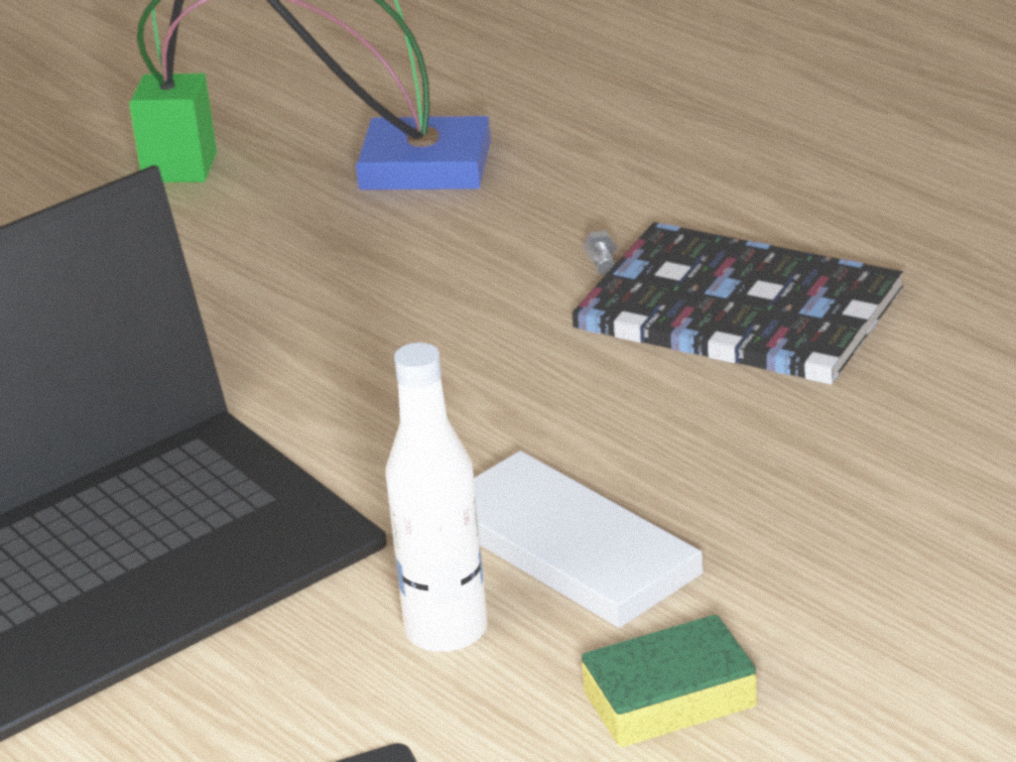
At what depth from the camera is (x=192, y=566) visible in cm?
203.8

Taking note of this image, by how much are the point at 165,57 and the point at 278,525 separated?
1.963 feet

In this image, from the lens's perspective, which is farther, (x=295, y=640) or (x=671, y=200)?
(x=671, y=200)

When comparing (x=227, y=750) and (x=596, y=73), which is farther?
(x=596, y=73)

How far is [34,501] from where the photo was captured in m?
2.12

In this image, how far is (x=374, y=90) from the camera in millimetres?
2684

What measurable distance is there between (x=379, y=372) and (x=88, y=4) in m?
0.82

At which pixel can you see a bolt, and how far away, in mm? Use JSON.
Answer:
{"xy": [600, 250], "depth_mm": 2361}

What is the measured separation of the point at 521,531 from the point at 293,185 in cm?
62.2

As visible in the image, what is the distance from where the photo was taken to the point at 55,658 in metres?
1.96

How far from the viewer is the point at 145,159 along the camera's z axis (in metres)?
2.54

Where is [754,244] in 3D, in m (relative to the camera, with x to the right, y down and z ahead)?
(0.211, -0.117, 2.359)

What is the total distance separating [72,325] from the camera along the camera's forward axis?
6.945 feet

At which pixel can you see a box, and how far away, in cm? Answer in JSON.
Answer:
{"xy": [578, 540], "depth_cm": 201.5}

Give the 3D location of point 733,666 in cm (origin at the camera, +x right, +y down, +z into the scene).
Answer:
(15.3, 19.3, 186.1)

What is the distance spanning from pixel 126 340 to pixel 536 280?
393mm

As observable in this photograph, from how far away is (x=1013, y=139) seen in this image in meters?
2.51

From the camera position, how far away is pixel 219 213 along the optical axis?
8.210ft

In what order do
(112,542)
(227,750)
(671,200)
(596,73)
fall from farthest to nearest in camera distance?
(596,73) > (671,200) > (112,542) > (227,750)
